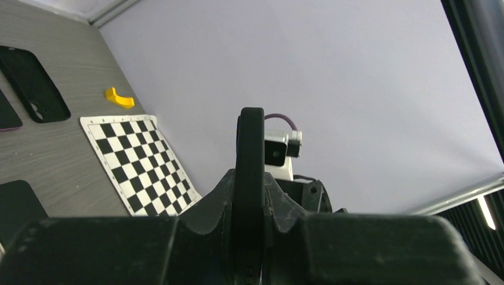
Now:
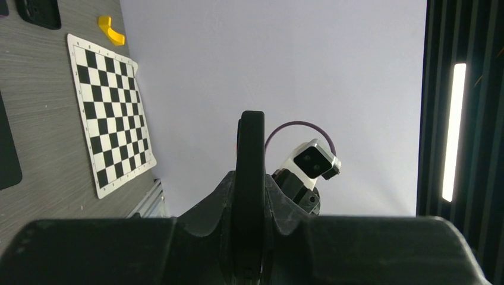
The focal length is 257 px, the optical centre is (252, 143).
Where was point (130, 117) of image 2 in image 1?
[162, 166]
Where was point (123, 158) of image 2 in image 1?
[166, 205]
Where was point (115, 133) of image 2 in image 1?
[151, 186]
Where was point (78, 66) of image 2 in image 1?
[97, 141]
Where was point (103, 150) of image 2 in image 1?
[143, 205]
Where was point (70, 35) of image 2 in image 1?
[82, 118]
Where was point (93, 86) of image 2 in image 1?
[117, 153]
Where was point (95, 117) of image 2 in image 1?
[126, 179]
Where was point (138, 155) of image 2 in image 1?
[181, 197]
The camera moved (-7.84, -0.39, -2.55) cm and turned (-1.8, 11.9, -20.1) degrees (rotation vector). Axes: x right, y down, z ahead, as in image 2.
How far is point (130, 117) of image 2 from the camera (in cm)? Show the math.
Same point in image 1: (162, 166)
Lens distortion: small
Without the rotation = (162, 166) rotated by (1.8, -11.9, 20.1) degrees = (96, 114)
Disparity in x = 96 - 130 = -34 px
Pixels from centre = 96 - 252 = -156 px
Depth = (focal length * move right - pixels from centre * move ahead) / disparity = (257 * (-7.84) - (-156) * (-2.55)) / (-34) = (-2014.88 - 397.8) / (-34) = -2412.68 / (-34) = 71.0 cm
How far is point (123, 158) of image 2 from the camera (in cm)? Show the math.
Same point in image 1: (166, 205)
Lens distortion: small
Without the rotation = (166, 205) rotated by (1.8, -11.9, 20.1) degrees = (86, 156)
Disparity in x = 86 - 123 = -37 px
Pixels from centre = 86 - 252 = -166 px
Depth = (focal length * move right - pixels from centre * move ahead) / disparity = (257 * (-7.84) - (-166) * (-2.55)) / (-37) = (-2014.88 - 423.3) / (-37) = -2438.18 / (-37) = 65.9 cm
